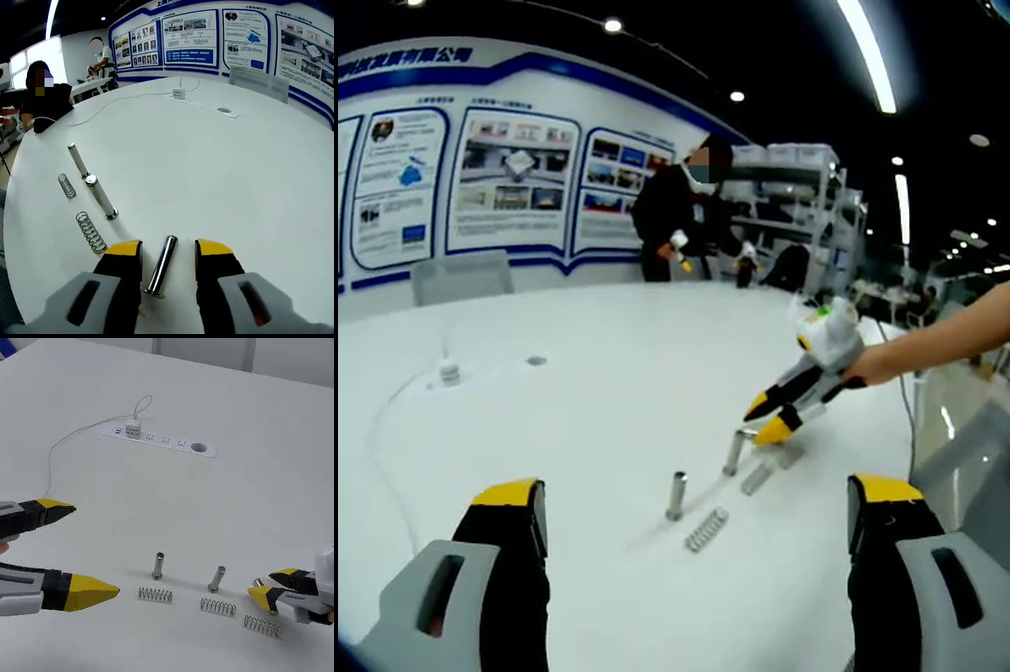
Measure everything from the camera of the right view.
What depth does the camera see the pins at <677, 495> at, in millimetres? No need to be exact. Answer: 231 millimeters
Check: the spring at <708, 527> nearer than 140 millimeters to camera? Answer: no
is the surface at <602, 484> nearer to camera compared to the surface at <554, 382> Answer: yes
